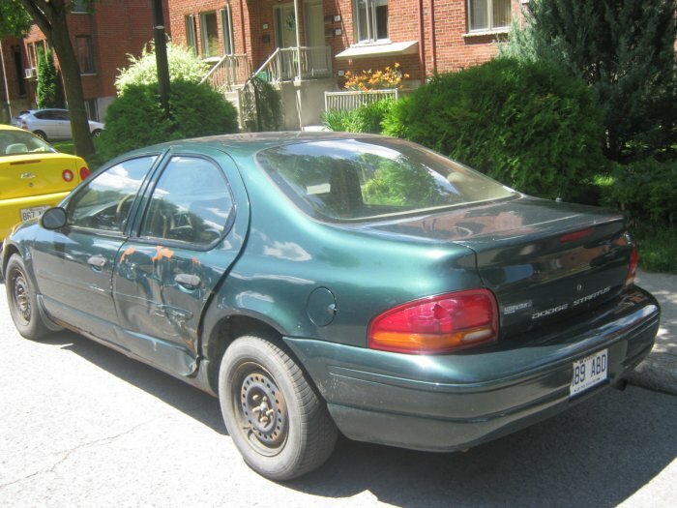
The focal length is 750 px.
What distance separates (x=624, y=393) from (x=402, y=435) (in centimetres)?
214

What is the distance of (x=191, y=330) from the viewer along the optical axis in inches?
158

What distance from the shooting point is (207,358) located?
4.01 metres

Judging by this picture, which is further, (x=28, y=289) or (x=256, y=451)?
(x=28, y=289)

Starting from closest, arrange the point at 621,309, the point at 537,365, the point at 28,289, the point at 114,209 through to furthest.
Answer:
the point at 537,365 → the point at 621,309 → the point at 114,209 → the point at 28,289

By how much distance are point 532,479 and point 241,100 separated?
59.2ft

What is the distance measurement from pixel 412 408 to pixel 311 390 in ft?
1.86

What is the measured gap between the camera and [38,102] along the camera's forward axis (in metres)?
35.2

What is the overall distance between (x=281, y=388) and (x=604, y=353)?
151cm

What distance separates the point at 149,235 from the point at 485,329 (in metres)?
2.22

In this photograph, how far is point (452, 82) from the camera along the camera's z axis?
8.32m

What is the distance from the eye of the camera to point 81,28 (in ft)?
113

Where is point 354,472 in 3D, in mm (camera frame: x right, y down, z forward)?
(81, 1107, 3805)

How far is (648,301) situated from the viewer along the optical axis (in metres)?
3.94

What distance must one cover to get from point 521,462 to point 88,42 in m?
35.3

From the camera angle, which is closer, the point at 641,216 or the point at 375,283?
the point at 375,283

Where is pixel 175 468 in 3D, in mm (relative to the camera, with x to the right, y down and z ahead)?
(-853, 1123, 3930)

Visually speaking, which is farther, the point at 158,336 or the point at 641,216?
the point at 641,216

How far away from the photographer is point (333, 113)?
11008 millimetres

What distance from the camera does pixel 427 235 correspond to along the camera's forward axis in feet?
11.0

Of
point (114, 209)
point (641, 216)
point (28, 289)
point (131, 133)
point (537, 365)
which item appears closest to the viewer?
point (537, 365)

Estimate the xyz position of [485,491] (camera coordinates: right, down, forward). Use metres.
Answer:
(0.70, 1.13, 3.57)

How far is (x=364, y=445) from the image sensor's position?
409 centimetres
